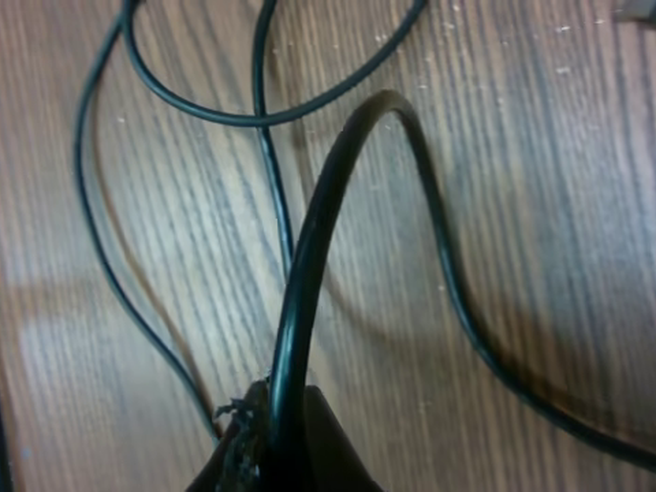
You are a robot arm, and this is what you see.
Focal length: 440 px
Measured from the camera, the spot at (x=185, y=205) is 19.2 cm away.
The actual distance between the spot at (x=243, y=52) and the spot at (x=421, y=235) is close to 10.4 cm.
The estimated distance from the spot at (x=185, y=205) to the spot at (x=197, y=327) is 5.4 cm.
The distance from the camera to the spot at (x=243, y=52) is 18.0 cm.
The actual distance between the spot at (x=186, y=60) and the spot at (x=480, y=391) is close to 17.6 cm.
